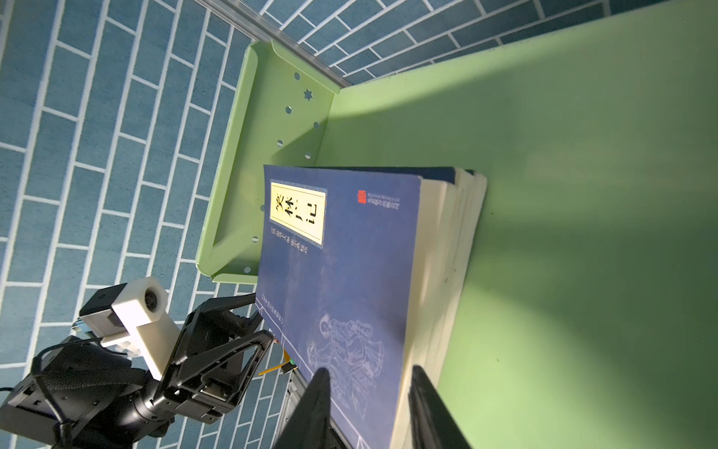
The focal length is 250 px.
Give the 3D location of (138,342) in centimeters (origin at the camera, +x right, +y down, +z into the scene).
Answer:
(-19.0, 8.4, 21.2)

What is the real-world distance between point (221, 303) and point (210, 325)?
23mm

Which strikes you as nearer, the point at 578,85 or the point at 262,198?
the point at 578,85

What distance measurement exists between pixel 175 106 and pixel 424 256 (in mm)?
569

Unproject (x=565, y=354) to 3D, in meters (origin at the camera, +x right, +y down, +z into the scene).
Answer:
(0.078, 0.043, 0.098)

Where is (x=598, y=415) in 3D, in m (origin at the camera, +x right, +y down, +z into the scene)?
(0.082, 0.059, 0.089)

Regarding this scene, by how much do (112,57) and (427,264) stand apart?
59.3 cm

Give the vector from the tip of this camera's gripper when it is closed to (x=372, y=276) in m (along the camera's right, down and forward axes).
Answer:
(0.004, -0.033, 0.016)

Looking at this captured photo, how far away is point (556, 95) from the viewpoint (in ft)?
0.378

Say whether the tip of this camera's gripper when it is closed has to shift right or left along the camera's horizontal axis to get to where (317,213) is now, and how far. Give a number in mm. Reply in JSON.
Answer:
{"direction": "left", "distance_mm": 27}

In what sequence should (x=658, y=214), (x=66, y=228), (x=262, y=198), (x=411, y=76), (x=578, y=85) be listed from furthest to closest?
(x=66, y=228) → (x=262, y=198) → (x=411, y=76) → (x=578, y=85) → (x=658, y=214)

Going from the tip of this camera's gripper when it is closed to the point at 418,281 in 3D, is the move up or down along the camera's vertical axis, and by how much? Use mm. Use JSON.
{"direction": "up", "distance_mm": 34}

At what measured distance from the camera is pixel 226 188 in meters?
0.215

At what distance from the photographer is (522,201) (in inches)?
4.64

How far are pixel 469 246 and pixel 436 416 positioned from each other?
0.078 metres

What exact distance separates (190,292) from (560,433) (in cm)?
62.6

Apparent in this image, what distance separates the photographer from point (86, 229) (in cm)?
42.0

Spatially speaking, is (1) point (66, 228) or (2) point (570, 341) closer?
(2) point (570, 341)

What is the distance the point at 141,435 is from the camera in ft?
0.794

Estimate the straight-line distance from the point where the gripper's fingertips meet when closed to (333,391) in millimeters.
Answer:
51

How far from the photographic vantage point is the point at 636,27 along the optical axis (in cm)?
9.9

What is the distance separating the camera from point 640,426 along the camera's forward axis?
0.081 m

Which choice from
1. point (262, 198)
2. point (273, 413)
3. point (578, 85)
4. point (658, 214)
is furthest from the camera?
point (273, 413)

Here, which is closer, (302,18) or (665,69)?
(665,69)

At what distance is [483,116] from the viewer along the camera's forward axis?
5.48 inches

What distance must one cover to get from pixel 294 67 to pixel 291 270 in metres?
0.173

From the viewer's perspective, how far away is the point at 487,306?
122mm
